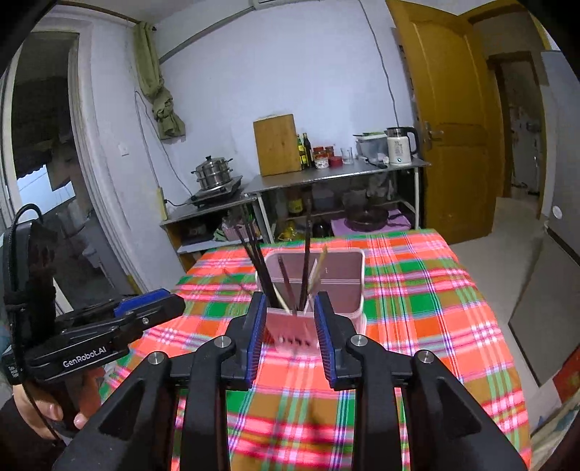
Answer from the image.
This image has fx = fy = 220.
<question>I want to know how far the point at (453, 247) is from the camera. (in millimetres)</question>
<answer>1477 mm</answer>
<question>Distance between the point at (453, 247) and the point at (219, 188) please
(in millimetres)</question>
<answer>1867 mm</answer>
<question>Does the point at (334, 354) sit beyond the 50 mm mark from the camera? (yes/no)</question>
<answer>yes</answer>
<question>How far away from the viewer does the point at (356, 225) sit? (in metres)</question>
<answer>1.440 m</answer>
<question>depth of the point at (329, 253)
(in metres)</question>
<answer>0.325 m</answer>
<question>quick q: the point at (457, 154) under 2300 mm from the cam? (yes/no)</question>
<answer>yes</answer>
